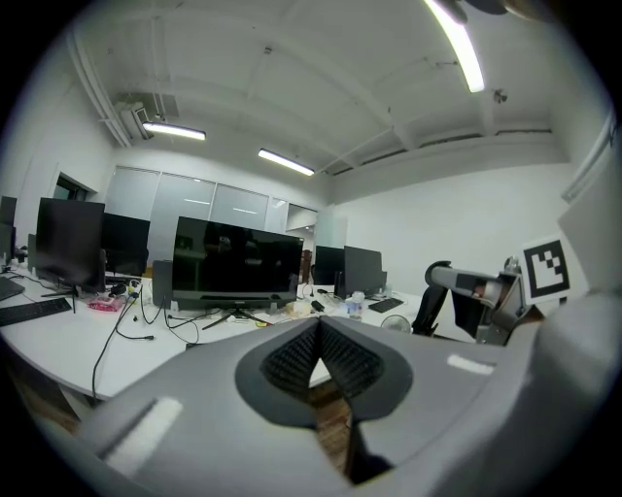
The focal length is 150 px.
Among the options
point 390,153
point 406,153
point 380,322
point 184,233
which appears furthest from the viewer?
point 390,153

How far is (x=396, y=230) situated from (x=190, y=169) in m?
4.16

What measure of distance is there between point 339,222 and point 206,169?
10.435 feet

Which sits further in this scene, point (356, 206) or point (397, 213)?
point (356, 206)

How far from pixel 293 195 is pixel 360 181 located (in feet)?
5.50

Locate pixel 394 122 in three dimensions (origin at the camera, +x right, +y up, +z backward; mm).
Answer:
(1259, 1939, -1689)

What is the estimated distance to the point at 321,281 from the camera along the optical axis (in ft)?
4.37

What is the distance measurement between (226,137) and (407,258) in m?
4.36

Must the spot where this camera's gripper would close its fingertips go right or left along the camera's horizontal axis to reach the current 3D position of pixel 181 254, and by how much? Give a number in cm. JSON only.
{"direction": "left", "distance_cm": 55.6}

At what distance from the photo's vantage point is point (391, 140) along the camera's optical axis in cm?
237.5

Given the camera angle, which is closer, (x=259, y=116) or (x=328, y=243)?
(x=259, y=116)

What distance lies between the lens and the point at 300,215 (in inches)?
147.66

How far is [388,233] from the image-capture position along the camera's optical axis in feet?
8.47

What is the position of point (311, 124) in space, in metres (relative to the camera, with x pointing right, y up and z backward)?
(-0.029, 2.386, -2.355)

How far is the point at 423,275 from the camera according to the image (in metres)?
1.98

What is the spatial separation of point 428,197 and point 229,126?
4.12 meters

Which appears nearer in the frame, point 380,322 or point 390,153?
point 380,322

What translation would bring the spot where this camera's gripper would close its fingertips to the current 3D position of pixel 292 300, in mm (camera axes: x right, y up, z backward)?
(-125, -247, -679)

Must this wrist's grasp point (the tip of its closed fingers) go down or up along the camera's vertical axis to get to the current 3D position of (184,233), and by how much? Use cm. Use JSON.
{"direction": "up", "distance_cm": 11.0}

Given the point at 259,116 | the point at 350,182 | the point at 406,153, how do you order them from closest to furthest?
1. the point at 259,116
2. the point at 406,153
3. the point at 350,182

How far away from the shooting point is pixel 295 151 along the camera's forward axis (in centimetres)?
323.4

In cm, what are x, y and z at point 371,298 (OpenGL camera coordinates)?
(55.0, -48.4, -127.6)

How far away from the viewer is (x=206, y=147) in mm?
2292

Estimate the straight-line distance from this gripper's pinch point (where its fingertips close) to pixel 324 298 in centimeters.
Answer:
115.2

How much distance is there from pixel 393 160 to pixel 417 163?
21.31 inches

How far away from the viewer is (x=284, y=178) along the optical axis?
10.961 ft

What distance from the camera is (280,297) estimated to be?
2.454ft
